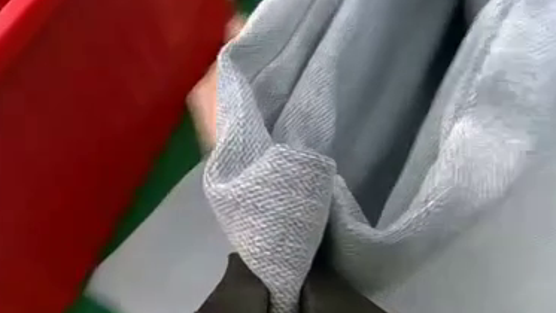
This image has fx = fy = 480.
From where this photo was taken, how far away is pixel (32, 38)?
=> 281 mm
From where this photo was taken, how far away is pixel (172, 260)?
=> 377 mm
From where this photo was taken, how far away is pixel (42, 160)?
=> 322 mm
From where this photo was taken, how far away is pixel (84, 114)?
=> 350 mm
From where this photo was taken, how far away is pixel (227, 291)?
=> 83 mm
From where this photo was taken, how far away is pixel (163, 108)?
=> 448 mm
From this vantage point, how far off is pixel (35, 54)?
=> 295 mm
